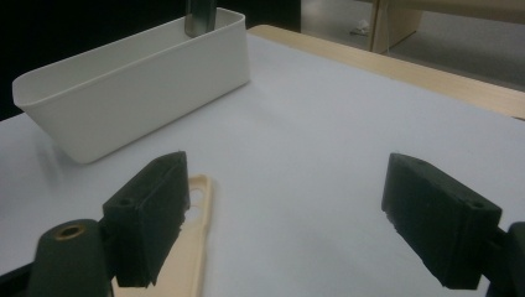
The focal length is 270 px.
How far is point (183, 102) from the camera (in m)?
0.359
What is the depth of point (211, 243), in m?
0.233
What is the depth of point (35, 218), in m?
0.277
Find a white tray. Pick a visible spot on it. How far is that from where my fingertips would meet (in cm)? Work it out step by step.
Where the fingertips would meet: pixel (283, 164), depth ≈ 11.2 cm
White tray: pixel (100, 97), depth ≈ 29.2 cm
Ahead = object depth - fingertip depth = 29.2 - 11.2 = 18.0 cm
Right of the fingertips ≈ -18.5 cm
Down from the fingertips ≈ -6.3 cm
Straight-line distance = √(ahead² + right² + down²) = √(18.0² + (-18.5)² + (-6.3)²) = 26.6 cm
